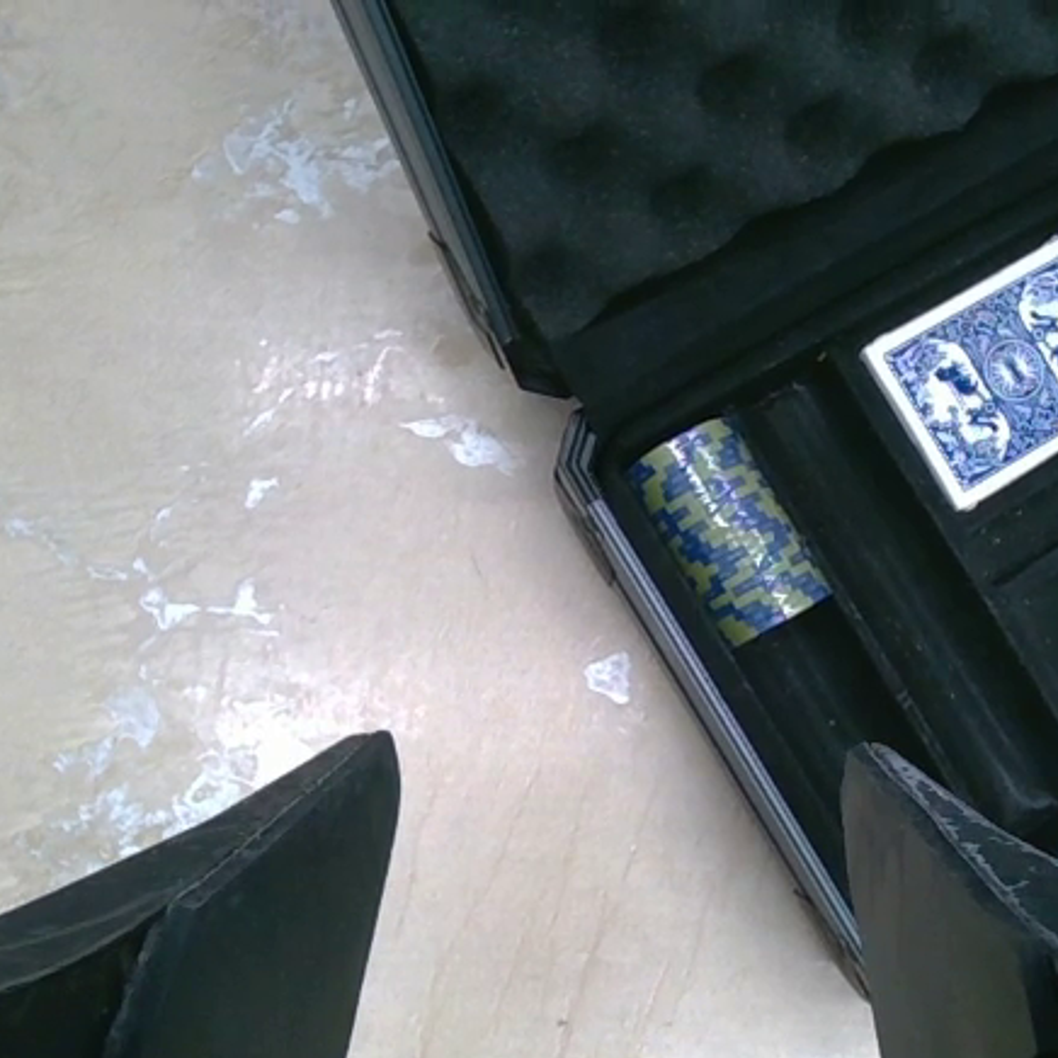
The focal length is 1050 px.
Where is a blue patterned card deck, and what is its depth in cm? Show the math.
Location: (1010, 370)
Endpoints: (964, 293), (1057, 452)
Apparent span = √((1057 − 964)² + (452 − 293)²) = 184 px
Real span ≈ 6.4 cm
Distance = focal length × real span / apparent span = 1050 × 6.4 / 184 = 36.5 cm
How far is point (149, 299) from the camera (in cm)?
35.5
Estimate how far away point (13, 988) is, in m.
0.063
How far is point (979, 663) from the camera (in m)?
0.359
